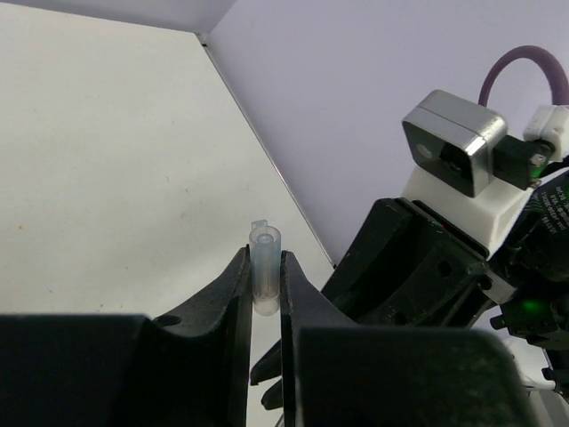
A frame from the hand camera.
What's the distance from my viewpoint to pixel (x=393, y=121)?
approx. 701 mm
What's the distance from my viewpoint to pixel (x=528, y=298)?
approx. 249 mm
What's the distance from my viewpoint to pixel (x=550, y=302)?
approx. 239 mm
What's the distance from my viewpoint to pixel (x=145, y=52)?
approx. 629 mm
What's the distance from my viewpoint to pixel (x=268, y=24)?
approx. 756 mm
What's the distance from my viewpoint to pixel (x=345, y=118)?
approx. 744 mm
